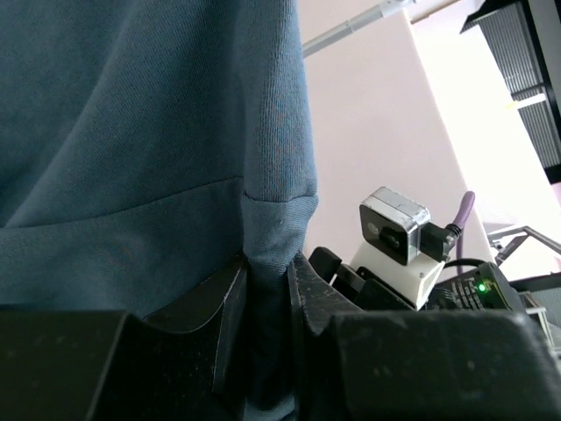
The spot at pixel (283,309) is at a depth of 11.5 centimetres.
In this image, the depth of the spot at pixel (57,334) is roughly 3.3 centimetres.
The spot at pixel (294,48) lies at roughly 10.7 centimetres from the camera.
